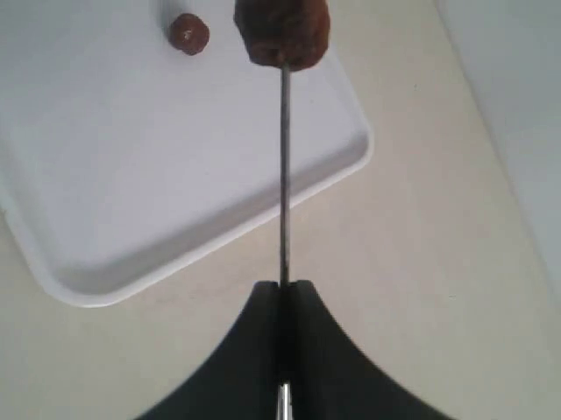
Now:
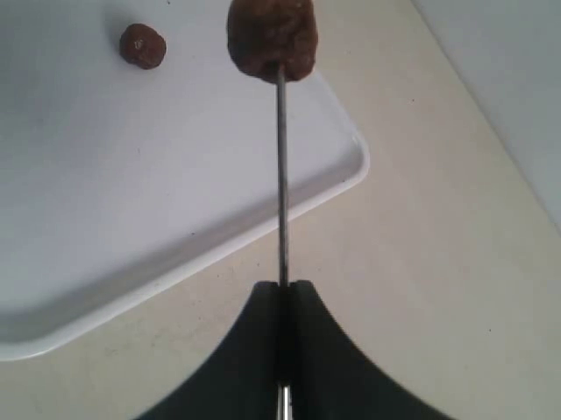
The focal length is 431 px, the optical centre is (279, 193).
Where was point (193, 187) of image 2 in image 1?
[226, 167]
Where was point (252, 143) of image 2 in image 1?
[275, 126]
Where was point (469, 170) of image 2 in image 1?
[457, 155]
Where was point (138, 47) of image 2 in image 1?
[187, 37]
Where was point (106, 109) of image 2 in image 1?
[155, 92]
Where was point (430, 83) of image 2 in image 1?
[434, 69]
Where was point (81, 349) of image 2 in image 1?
[140, 300]
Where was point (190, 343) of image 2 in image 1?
[222, 298]
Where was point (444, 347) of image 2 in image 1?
[417, 309]
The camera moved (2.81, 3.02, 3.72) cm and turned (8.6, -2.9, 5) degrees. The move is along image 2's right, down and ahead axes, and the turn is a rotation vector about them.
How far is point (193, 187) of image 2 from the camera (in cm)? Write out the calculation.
Match in image 1: (226, 167)
Lens distortion: small
Without the rotation = (226, 167) rotated by (-8.6, 2.9, -5) degrees = (249, 235)
Disparity in x = 249 - 193 = 56 px
Pixels from centre = 249 - 279 = -30 px
Depth = (focal length · move right - pixels from centre · move ahead) / disparity = (431 · 2.81 - (-30) · 3.72) / 56 = (1211.11 - (-111.6)) / 56 = 1322.71 / 56 = 23.6 cm
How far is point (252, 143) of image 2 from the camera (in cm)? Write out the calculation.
Match in image 1: (275, 126)
Lens distortion: small
Without the rotation = (275, 126) rotated by (-8.6, 2.9, -5) degrees = (294, 191)
Disparity in y = 191 - 143 = 48 px
Pixels from centre = 191 - 193 = -2 px
Depth = (focal length · move down - pixels from centre · move ahead) / disparity = (431 · 3.02 - (-2) · 3.72) / 48 = (1301.62 - (-7.44)) / 48 = 1309.06 / 48 = 27.3 cm
